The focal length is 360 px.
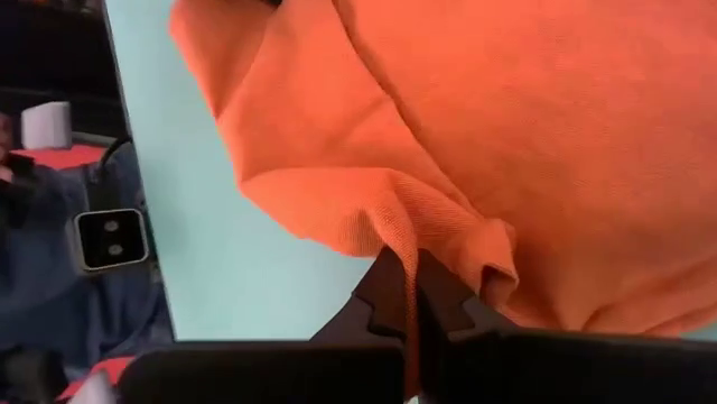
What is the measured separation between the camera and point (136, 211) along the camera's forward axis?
0.995 feet

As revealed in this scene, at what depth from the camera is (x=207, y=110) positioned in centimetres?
24.6

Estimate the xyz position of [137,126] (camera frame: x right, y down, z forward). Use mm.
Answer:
(-196, -68, 317)

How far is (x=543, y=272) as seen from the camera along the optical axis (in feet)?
0.393

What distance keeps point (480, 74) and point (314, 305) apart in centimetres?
13.6

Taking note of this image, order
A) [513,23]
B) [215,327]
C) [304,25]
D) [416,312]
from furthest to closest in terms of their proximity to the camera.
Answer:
[215,327]
[304,25]
[513,23]
[416,312]

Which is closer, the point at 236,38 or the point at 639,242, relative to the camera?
the point at 639,242

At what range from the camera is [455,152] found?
0.459 ft

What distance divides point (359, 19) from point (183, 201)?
0.635 ft

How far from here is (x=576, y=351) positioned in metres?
0.034

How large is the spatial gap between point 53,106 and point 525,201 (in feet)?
3.525

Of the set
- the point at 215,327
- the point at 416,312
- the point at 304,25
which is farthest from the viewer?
the point at 215,327

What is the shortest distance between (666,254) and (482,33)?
3.60 inches

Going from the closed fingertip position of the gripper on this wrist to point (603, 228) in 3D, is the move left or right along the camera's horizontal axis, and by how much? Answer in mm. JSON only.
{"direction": "right", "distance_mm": 64}

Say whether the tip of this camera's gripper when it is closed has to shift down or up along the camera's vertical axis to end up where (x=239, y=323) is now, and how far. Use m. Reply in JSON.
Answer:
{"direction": "down", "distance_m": 0.061}

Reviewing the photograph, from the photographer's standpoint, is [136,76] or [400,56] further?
[136,76]

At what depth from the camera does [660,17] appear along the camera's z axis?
10.0cm

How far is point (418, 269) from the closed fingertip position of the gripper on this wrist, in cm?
2.2

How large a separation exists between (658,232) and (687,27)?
2.20 inches

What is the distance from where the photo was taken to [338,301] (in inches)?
7.10

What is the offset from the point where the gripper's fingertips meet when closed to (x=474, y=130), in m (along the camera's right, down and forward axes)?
(0.032, -0.046, 0.025)

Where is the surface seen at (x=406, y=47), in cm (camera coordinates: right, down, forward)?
(1.9, -6.5, 15.0)

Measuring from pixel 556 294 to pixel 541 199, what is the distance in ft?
0.104

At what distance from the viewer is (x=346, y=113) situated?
0.526 ft

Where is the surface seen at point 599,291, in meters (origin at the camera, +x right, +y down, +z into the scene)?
(0.074, 0.027, 0.111)

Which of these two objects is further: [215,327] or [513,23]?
[215,327]

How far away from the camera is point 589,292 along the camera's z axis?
112mm
